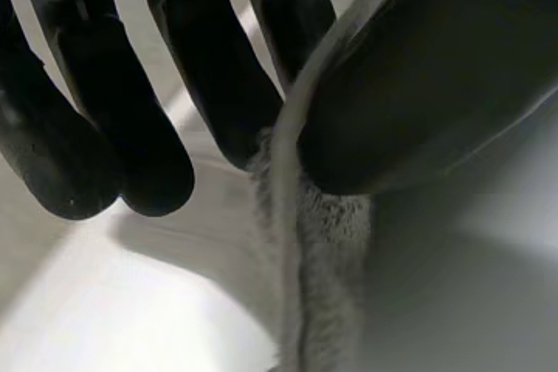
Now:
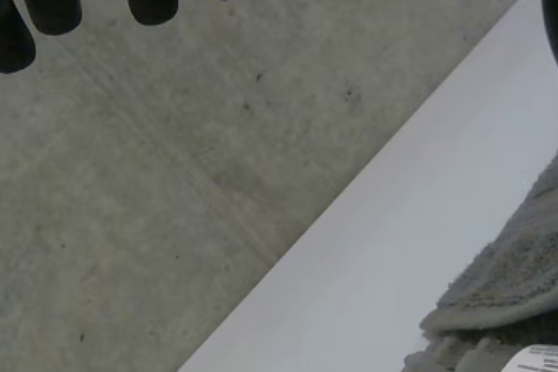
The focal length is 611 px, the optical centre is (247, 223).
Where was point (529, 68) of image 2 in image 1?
out of view
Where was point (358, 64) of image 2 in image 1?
out of view
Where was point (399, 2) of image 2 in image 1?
out of view
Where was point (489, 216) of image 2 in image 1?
out of view
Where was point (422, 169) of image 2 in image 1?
out of view
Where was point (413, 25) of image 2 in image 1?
out of view
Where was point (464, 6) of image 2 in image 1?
out of view
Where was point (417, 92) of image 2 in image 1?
out of view
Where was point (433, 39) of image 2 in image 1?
out of view
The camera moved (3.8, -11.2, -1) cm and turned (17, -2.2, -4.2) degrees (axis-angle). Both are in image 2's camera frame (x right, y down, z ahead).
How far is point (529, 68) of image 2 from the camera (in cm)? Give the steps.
Same point in image 1: out of view, so can't triangulate
Depth by eye ~ 58.2 cm
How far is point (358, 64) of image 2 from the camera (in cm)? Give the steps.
Same point in image 1: out of view, so can't triangulate
Depth by eye ~ 74.9 cm
